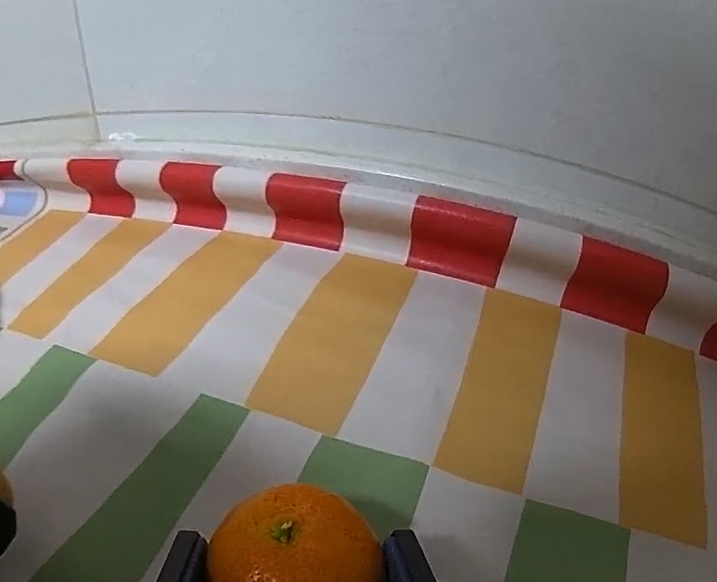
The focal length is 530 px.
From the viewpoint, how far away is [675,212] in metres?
0.21

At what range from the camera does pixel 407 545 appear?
0.10 metres

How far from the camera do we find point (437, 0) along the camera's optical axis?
8.03 inches

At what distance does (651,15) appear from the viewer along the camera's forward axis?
174 millimetres

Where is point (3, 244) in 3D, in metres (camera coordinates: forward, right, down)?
(0.282, -0.220, -0.041)

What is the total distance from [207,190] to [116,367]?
0.362ft

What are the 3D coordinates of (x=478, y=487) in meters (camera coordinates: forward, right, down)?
(0.154, 0.039, 0.059)

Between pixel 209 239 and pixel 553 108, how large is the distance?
18.1 cm

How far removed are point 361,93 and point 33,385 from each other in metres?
0.19

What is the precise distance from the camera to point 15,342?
0.20 meters

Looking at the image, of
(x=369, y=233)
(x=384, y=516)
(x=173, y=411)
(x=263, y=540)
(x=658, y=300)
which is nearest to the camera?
(x=263, y=540)

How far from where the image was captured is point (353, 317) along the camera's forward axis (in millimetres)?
221

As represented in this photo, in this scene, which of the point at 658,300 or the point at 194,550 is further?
the point at 658,300

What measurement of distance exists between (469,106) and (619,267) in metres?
0.10

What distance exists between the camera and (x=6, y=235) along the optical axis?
29.2cm

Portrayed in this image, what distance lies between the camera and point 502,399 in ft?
0.61

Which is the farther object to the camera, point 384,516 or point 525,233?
point 525,233

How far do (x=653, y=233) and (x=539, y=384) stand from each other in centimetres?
9.5

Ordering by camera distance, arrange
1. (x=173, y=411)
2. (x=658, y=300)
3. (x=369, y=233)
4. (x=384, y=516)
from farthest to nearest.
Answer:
(x=369, y=233), (x=658, y=300), (x=173, y=411), (x=384, y=516)

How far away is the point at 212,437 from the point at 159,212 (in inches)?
6.66

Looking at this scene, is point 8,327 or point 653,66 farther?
point 8,327

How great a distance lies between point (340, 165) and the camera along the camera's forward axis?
0.25m

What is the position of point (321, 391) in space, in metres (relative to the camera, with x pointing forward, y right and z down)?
(0.185, -0.013, 0.035)
